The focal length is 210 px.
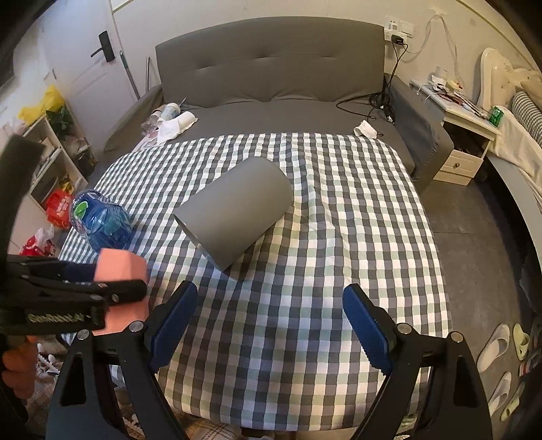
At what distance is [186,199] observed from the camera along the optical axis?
10.46 inches

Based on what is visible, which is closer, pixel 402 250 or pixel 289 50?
pixel 402 250

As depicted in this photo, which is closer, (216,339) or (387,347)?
(387,347)

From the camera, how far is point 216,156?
30.8 cm

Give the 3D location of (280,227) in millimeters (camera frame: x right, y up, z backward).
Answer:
(9, 0, -222)

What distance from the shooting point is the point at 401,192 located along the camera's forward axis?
239 millimetres

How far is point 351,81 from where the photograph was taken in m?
0.751

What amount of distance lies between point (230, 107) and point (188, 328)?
3.229 feet

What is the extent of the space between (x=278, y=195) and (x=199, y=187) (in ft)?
0.460

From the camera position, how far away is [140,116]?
2.590ft

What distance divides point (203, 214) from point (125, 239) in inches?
6.39

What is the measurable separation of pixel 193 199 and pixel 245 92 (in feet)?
3.129

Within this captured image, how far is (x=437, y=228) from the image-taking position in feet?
2.441

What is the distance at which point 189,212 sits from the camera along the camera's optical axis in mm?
158

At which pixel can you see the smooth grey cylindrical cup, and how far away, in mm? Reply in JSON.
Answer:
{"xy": [237, 210], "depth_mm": 168}

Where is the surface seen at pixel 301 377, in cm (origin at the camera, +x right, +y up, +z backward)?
(2.5, -12.5, -14.0)

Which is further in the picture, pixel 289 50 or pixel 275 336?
pixel 289 50

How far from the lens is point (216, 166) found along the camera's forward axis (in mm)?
293
